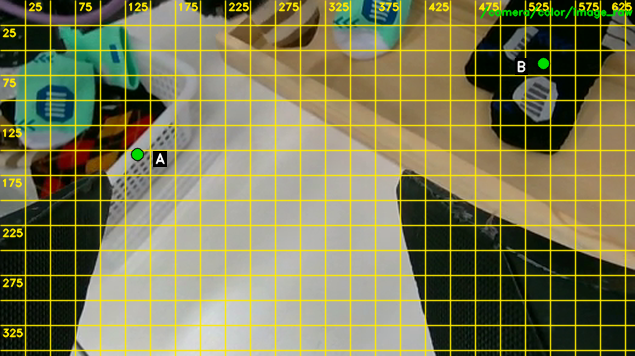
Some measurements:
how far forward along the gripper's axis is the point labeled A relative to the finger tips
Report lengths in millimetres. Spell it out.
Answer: two hundred millimetres
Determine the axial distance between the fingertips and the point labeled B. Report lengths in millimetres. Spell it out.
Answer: two hundred sixty-six millimetres
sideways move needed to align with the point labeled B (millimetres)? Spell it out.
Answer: right: two hundred eighty-eight millimetres
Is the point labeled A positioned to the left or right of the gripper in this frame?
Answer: left
